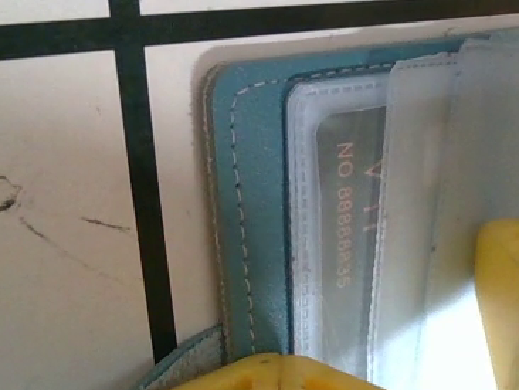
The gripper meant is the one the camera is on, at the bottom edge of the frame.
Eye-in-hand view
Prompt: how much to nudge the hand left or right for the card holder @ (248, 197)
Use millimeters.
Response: left 5 mm

